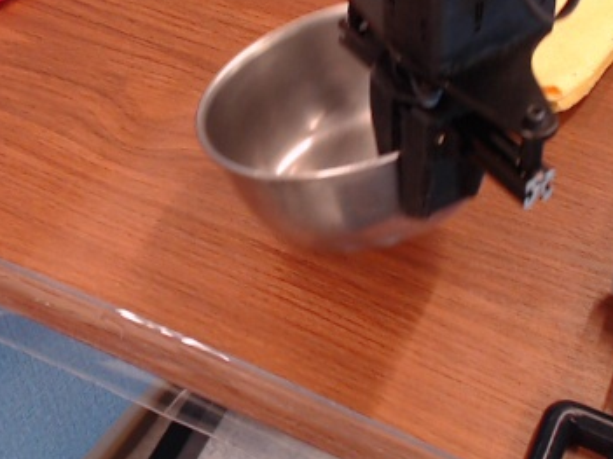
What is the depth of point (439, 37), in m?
0.30
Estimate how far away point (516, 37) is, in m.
0.32
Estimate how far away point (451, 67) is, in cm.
31.1
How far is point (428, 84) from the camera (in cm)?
33.6
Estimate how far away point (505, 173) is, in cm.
30.8
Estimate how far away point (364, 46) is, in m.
0.36
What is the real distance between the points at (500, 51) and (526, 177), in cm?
4.0
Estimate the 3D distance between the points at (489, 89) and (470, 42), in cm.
1.6
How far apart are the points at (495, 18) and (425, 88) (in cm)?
3.6
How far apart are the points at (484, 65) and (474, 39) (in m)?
0.009
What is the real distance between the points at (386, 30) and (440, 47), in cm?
2.7
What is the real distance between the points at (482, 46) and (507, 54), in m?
0.008
